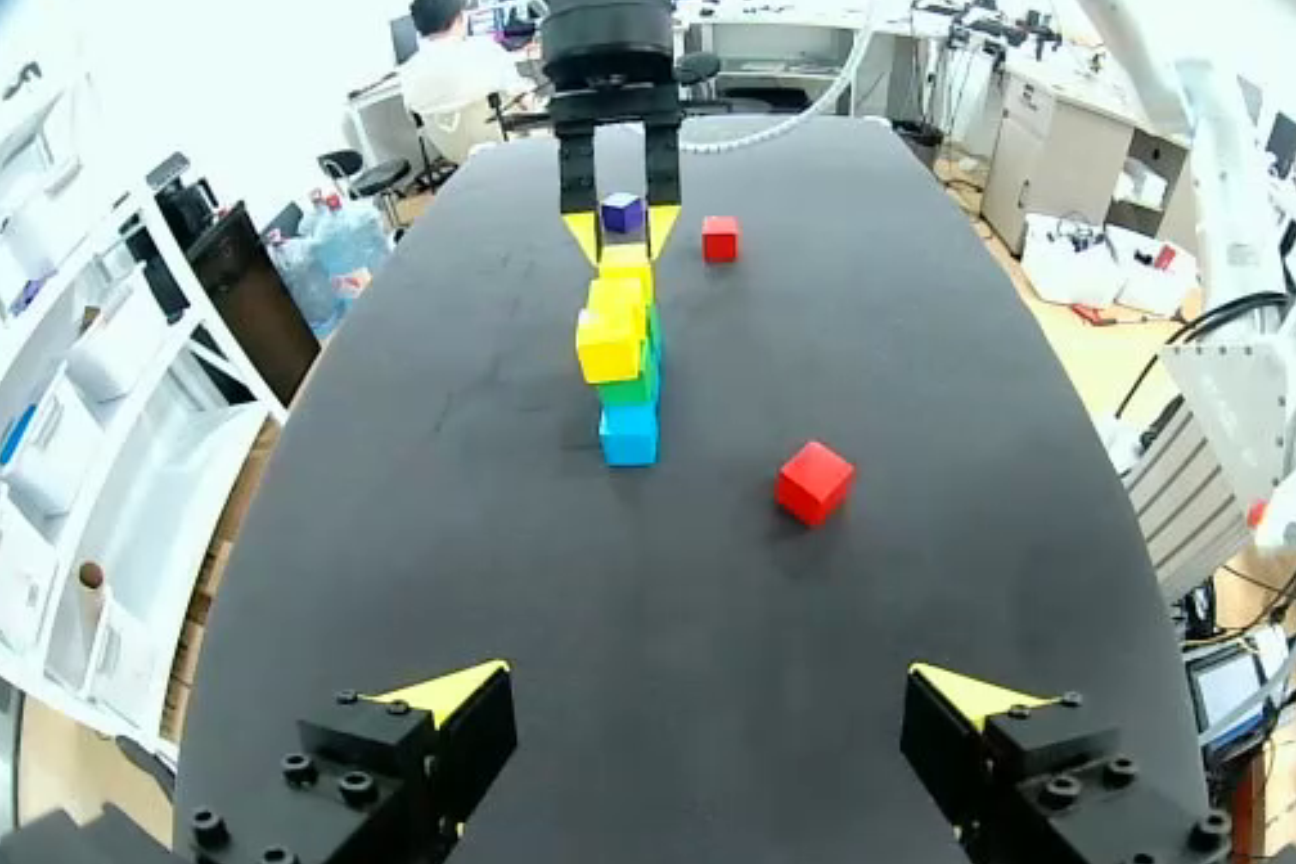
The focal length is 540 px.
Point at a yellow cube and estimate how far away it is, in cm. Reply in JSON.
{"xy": [610, 348], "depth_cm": 28.1}
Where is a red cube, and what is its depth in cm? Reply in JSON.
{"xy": [816, 477], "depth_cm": 29.3}
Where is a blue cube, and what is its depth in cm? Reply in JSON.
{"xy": [626, 425], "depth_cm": 31.8}
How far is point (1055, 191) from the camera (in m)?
1.544
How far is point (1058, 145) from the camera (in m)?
1.389
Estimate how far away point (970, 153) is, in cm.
220.2
